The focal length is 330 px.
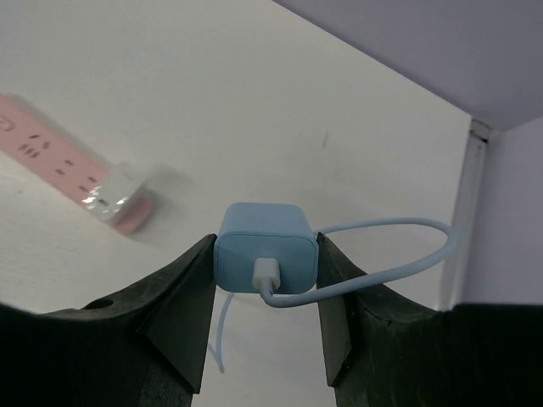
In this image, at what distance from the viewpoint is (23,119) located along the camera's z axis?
33.5 centimetres

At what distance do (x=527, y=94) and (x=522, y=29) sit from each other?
13.2 centimetres

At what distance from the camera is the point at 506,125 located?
0.585 metres

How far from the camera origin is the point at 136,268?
37.3 cm

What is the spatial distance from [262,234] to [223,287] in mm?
27

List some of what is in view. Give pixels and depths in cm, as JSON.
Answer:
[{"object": "small light-blue plug", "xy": [267, 230], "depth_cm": 13.3}]

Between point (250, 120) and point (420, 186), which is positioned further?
point (420, 186)

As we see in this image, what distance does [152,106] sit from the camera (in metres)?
0.406

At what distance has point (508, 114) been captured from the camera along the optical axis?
1.824ft

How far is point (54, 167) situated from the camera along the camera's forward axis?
0.338m

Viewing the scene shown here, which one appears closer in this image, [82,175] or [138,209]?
[82,175]

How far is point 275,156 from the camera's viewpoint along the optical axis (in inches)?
17.63

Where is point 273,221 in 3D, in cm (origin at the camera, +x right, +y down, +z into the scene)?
(-0.2, 0.9, 14.6)

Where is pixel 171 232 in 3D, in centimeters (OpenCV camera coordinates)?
(-12.5, 3.7, 39.1)

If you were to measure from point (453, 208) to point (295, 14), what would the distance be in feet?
1.280

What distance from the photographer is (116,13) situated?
0.408 m

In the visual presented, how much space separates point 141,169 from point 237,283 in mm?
305

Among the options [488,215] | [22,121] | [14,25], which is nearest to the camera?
[22,121]
